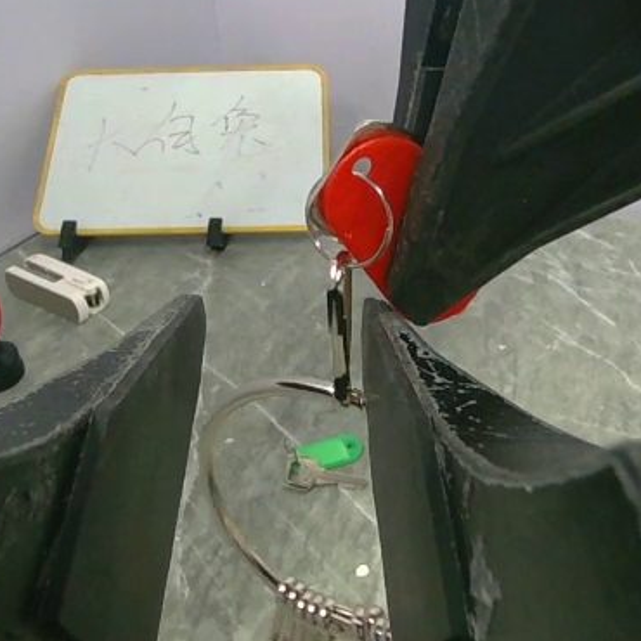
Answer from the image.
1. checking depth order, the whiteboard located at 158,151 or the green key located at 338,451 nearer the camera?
the green key
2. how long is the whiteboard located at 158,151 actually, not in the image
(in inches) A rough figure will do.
12 in
